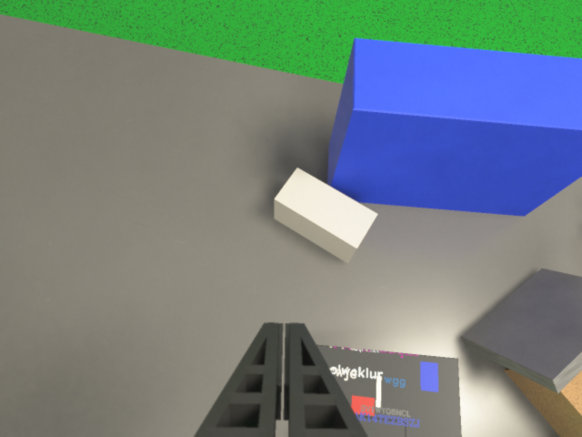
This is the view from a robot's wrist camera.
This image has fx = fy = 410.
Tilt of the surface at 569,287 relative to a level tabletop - 57°
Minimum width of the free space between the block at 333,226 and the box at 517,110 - 0.7 centimeters
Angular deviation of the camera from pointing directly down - 23°
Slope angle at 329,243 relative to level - 90°
